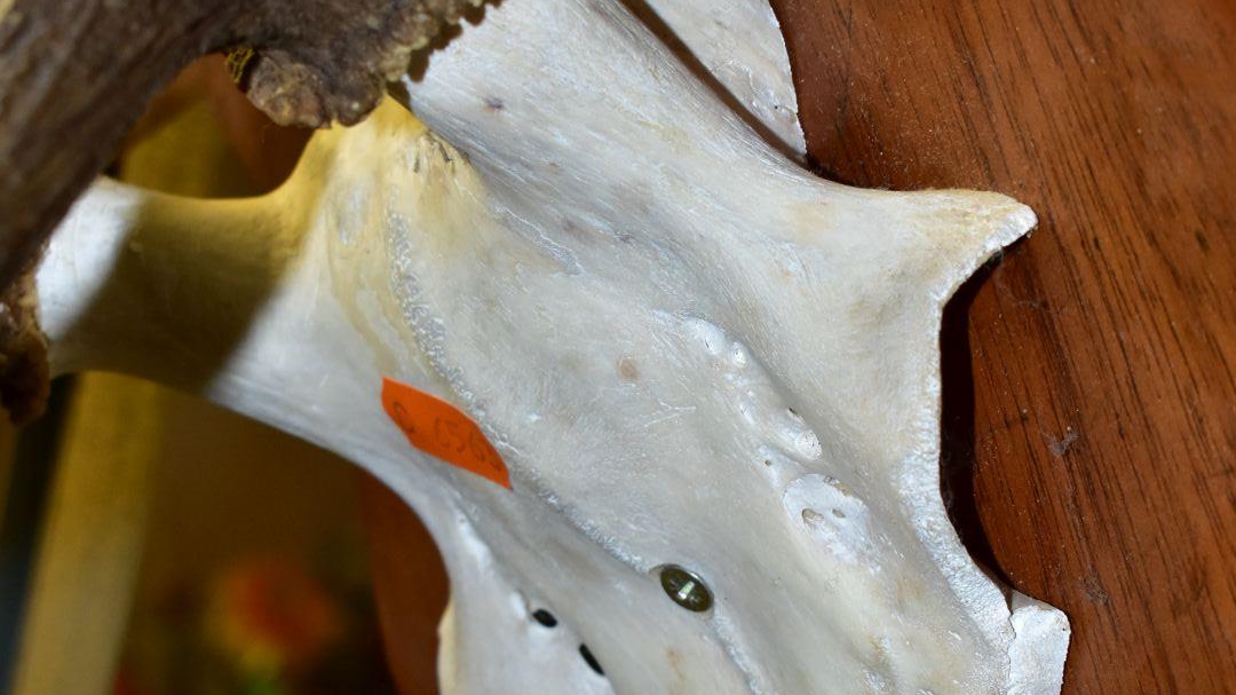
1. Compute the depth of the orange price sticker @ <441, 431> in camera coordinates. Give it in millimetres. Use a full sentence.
The orange price sticker @ <441, 431> has a depth from the camera of 449 millimetres.
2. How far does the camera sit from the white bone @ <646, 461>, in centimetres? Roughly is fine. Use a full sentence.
Looking through the camera, the white bone @ <646, 461> is about 43 centimetres away.
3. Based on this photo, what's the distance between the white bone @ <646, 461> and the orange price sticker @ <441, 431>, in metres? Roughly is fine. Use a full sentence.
The straight-line distance between the white bone @ <646, 461> and the orange price sticker @ <441, 431> is 0.04 metres.
